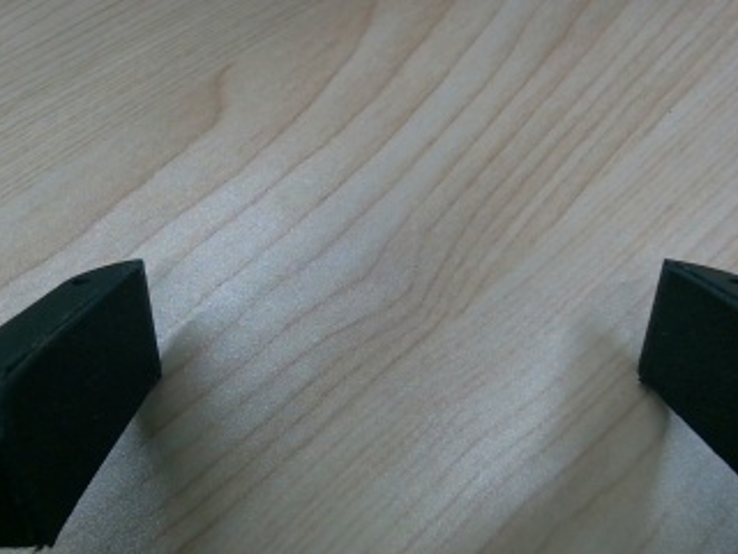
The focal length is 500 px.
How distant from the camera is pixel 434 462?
0.09m

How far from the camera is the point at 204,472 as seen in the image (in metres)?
0.09

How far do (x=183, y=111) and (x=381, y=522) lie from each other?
0.10m

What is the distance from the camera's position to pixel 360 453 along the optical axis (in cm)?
9.4

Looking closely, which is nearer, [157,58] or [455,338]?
[455,338]

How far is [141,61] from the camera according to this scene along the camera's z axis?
132 millimetres

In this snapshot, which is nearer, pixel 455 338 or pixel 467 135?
pixel 455 338

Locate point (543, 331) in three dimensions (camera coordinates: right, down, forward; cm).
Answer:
(3.6, 1.1, 10.4)

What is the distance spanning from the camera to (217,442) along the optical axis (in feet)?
0.31

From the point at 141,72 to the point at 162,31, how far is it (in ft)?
0.05

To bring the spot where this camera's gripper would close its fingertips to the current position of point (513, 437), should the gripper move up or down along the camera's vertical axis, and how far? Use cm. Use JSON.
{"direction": "down", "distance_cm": 2.8}

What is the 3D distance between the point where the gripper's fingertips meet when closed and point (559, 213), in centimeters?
4.0

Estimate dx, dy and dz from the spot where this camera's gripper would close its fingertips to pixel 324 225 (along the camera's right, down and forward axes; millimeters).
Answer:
(-18, -14, 1)

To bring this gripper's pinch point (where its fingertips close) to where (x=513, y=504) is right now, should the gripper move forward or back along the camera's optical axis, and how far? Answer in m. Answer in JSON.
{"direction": "back", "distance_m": 0.021}

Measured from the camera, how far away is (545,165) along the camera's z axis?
12.1 centimetres

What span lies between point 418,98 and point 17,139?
3.96 inches

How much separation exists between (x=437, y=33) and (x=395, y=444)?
4.26 inches

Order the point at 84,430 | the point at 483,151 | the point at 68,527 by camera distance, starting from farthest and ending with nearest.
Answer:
1. the point at 483,151
2. the point at 68,527
3. the point at 84,430

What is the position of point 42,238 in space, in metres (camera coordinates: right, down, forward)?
(-0.073, -0.009, 0.110)

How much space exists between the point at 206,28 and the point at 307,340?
0.09 m

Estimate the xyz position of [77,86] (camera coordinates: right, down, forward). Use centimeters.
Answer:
(-7.6, -5.0, 12.8)

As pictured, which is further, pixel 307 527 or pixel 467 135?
pixel 467 135

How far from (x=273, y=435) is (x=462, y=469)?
0.04 metres

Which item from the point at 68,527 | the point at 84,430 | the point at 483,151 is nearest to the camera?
the point at 84,430

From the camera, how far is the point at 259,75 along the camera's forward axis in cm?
13.0

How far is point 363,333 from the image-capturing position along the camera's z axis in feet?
0.34

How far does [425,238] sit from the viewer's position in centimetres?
11.2
